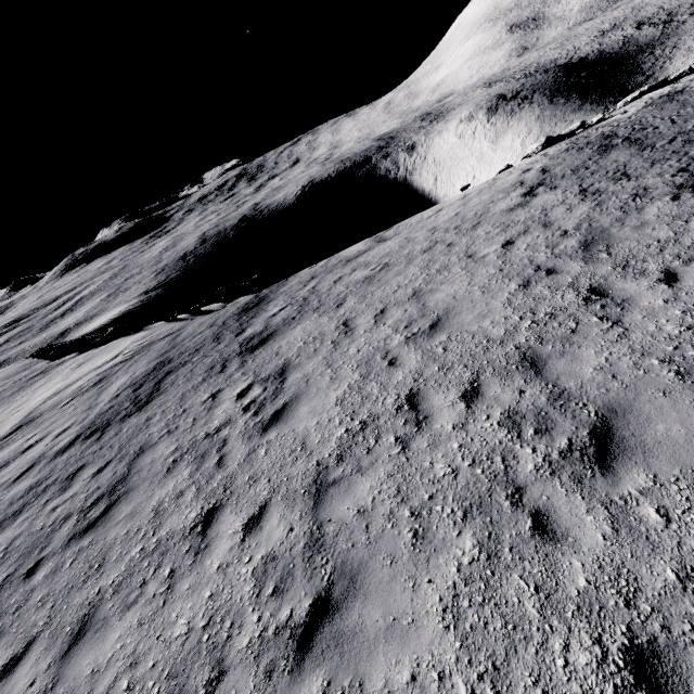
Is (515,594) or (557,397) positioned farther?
(557,397)

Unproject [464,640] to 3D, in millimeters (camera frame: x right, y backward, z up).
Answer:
(1146, -3379, -2856)

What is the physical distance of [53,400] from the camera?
609 inches

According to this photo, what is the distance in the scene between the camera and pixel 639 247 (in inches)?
281

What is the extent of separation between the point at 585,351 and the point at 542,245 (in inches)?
171

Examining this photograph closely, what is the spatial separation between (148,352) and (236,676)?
46.8ft

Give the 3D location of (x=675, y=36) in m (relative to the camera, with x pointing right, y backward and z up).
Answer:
(61.50, -65.06, 58.25)

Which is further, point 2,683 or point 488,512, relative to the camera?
point 2,683

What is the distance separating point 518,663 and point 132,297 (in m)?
89.5

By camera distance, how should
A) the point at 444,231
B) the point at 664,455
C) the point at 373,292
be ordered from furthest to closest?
1. the point at 444,231
2. the point at 373,292
3. the point at 664,455

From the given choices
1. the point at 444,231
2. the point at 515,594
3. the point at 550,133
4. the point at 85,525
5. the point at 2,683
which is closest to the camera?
the point at 515,594

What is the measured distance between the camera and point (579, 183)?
11000 mm

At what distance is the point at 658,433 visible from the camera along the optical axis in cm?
416

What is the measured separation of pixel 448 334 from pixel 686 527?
15.4 feet

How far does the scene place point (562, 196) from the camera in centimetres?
1074

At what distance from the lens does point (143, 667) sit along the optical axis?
4.43m

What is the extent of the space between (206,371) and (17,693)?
749cm

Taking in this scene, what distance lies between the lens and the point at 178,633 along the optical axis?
460 cm

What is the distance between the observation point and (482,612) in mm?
3496

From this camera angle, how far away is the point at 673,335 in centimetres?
515

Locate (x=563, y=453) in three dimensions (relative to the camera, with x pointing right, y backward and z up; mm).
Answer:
(2762, -4430, -1364)

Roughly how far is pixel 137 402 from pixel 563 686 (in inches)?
481
